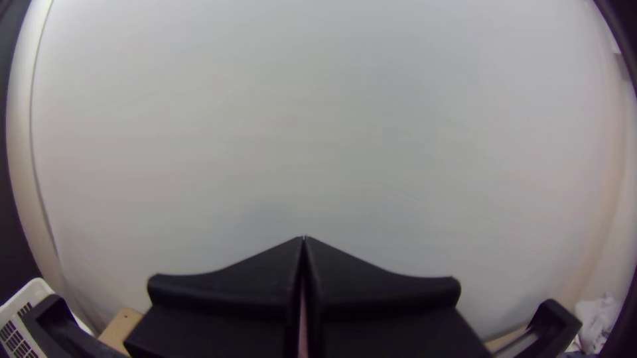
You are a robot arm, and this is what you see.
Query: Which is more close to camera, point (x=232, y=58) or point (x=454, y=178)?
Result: Point (x=232, y=58)
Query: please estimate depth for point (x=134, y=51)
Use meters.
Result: About 0.211 m
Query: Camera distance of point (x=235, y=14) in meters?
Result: About 0.203 m
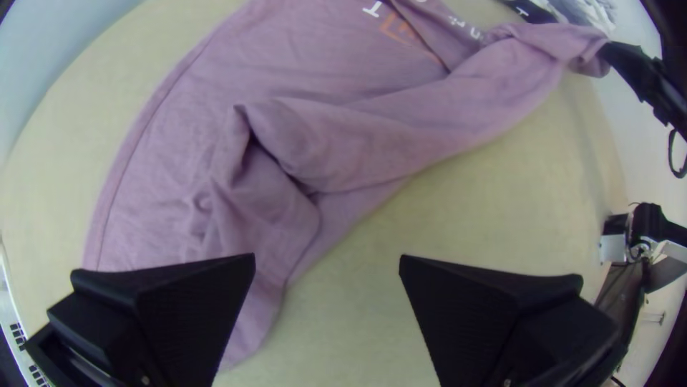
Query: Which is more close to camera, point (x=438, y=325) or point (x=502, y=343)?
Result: Point (x=502, y=343)
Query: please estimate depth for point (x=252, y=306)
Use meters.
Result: About 0.160 m
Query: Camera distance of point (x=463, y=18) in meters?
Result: About 0.213 m
